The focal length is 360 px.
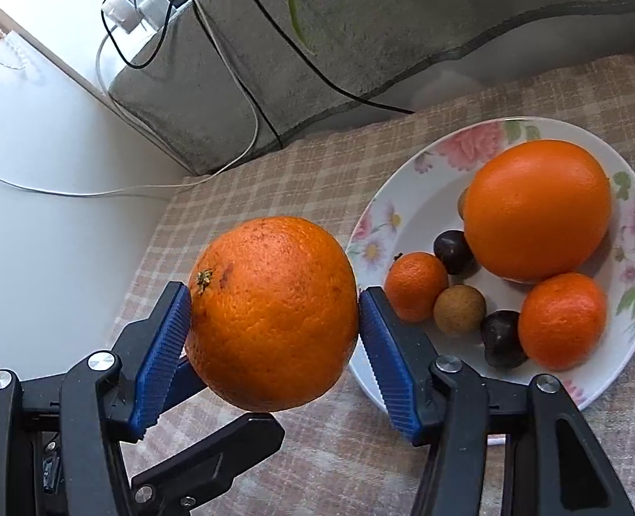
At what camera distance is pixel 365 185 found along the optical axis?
0.964 feet

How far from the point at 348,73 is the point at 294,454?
0.312 meters

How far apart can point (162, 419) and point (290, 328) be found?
27.2 centimetres

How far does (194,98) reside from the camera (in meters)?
0.387

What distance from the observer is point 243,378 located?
0.105 metres

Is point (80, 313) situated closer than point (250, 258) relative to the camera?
No

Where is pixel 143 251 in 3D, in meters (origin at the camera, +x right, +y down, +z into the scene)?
(-0.264, -0.004, 0.506)

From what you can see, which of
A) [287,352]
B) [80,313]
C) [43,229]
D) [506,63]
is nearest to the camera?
[287,352]

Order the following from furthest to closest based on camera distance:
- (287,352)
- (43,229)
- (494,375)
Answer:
(43,229)
(494,375)
(287,352)

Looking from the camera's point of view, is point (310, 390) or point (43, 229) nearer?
point (310, 390)

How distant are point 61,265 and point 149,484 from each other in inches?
17.36

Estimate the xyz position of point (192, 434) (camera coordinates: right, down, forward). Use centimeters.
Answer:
(-9.9, 15.4, 26.6)

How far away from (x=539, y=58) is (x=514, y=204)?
0.625 feet

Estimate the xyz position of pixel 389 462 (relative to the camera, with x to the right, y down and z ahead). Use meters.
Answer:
(0.042, 0.112, 0.171)

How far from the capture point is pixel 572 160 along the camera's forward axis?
0.120m

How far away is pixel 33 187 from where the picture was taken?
371 millimetres

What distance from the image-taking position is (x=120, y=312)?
0.471 meters

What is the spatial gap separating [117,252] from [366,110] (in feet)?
1.310

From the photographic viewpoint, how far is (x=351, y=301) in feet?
0.393

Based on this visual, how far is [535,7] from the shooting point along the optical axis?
0.183 m

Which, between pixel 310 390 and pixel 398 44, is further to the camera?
pixel 398 44

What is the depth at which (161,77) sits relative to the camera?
0.358 meters
